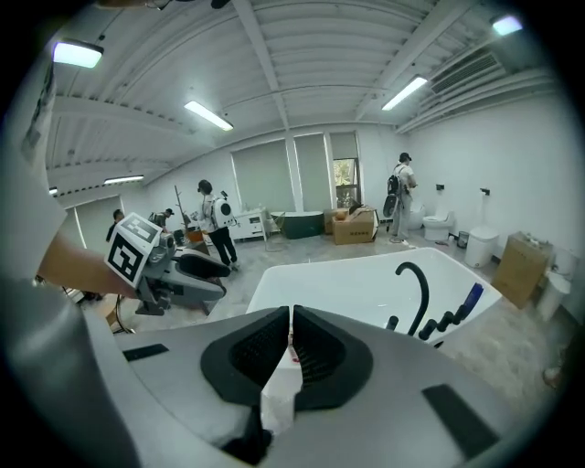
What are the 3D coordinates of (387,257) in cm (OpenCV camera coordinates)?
(74.6, 17.5, 96.8)

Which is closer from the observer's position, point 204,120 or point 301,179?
point 204,120

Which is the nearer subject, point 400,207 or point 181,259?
point 181,259

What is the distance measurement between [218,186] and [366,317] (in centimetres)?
434.3

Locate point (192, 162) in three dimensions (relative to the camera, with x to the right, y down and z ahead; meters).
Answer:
(-3.015, -2.191, 3.306)

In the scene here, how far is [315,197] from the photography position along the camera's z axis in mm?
3692

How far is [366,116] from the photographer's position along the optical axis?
2622mm

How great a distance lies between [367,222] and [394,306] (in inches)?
68.98

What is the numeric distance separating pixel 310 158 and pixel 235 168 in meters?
2.077

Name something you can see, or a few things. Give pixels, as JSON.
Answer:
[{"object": "white strip", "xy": [277, 395]}]

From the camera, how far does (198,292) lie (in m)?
0.182

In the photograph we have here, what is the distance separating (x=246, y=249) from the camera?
3216 mm

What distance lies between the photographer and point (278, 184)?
3.601 m

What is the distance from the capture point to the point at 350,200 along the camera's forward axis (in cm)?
386.3

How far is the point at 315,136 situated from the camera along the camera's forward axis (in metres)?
3.137

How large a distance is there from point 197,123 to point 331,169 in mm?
3290

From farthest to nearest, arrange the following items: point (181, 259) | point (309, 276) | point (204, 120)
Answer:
1. point (204, 120)
2. point (309, 276)
3. point (181, 259)

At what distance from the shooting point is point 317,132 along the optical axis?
3070 mm
